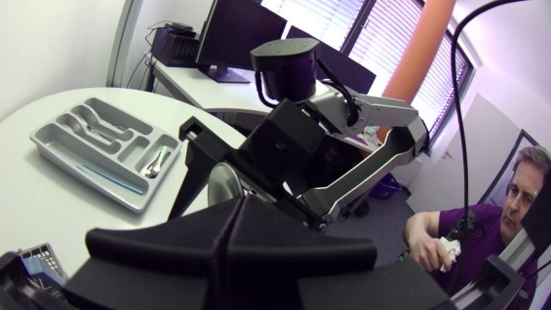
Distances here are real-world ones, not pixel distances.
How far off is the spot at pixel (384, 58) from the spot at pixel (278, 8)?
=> 1.45m
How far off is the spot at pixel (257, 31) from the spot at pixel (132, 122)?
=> 1.05m
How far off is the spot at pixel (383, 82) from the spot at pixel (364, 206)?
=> 1.59m
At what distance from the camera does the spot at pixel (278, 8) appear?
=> 1.96m
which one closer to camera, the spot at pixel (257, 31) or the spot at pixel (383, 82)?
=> the spot at pixel (257, 31)
